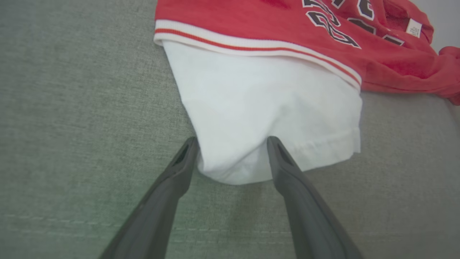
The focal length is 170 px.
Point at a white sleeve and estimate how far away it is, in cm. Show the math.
Location: (265, 104)
Opposite edges: (248, 183), (267, 56)
Span in the image = √((267 - 248)² + (183 - 56)²) = 128 px
Physical span ≈ 9.5 cm
Depth = focal length × physical span / span in the image = 170 × 9.5 / 128 = 12.6 cm
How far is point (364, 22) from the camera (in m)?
0.207
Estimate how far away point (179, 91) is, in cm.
11.1
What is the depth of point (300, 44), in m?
0.139
